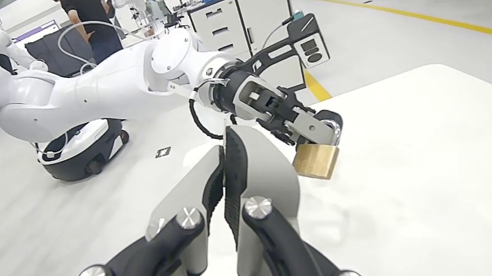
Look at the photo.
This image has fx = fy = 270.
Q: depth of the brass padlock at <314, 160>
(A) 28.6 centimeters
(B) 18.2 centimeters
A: (A)
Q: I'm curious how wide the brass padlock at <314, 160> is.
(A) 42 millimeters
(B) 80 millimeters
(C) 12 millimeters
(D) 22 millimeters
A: (A)
